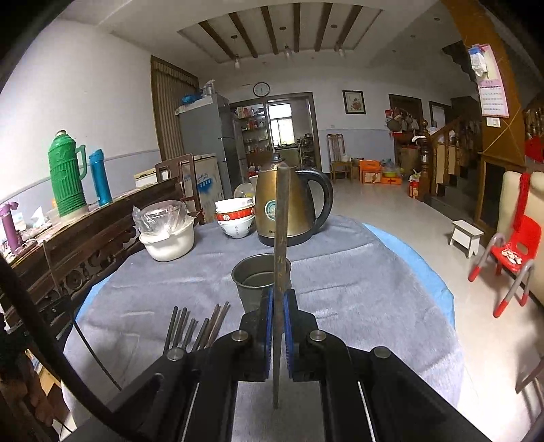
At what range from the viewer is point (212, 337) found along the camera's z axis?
295mm

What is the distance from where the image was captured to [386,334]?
251mm

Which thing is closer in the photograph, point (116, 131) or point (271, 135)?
point (116, 131)

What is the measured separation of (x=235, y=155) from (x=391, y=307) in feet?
11.120

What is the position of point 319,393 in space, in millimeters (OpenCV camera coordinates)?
(52, 182, 195)

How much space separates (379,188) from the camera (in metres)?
3.357

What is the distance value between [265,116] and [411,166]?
3440mm

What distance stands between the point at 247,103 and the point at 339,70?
7.308ft

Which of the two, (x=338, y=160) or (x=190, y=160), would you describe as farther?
(x=338, y=160)

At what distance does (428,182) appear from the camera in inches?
94.54

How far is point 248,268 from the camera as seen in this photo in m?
0.306

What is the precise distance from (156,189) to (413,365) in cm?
102.2

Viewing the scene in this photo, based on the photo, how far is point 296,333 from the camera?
84 mm

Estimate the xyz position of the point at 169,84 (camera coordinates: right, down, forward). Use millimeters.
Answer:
(-1567, -2301, 2166)

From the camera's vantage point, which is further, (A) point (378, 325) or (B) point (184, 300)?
(B) point (184, 300)

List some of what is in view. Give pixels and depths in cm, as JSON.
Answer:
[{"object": "metal cup", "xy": [260, 277], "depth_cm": 30.6}]

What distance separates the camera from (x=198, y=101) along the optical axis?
2384 mm

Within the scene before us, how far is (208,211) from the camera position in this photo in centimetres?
224.7
